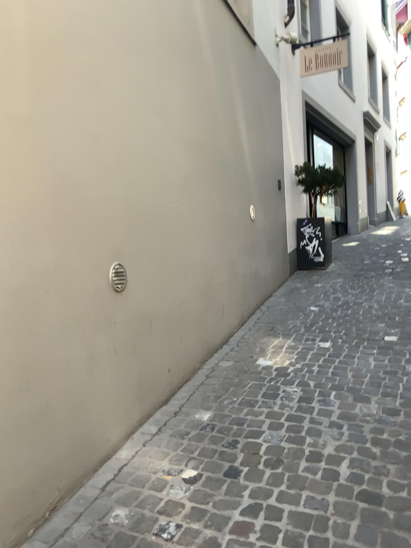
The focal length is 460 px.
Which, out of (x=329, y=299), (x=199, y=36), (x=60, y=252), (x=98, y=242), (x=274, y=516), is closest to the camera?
(x=274, y=516)

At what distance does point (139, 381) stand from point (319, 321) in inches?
81.9

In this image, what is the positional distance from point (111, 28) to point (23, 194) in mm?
1144

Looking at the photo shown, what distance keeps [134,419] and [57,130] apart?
4.95 ft

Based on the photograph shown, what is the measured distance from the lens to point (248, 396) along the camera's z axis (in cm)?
275

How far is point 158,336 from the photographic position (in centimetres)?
273

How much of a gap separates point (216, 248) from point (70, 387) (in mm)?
1995

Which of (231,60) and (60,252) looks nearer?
(60,252)

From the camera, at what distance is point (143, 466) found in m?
2.11

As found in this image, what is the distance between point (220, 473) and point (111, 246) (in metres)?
1.20

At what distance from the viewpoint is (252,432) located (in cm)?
232

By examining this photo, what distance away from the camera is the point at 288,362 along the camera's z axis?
3.20 meters

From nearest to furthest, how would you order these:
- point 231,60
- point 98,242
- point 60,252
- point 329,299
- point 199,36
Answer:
point 60,252 → point 98,242 → point 199,36 → point 231,60 → point 329,299

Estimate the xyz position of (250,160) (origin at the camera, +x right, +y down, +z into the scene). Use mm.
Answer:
(458, -1160, 4719)

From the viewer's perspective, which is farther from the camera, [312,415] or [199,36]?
[199,36]

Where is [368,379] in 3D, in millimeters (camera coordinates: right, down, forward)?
(996, 655, 2799)

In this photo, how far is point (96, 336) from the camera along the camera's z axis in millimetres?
2168

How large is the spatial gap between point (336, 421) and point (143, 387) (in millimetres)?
1049

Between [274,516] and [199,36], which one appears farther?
[199,36]

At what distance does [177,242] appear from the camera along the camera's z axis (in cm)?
303

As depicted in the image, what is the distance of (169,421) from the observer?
2510mm

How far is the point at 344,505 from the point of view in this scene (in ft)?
5.75

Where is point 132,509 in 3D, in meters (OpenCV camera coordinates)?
(-0.30, 0.95, 1.83)
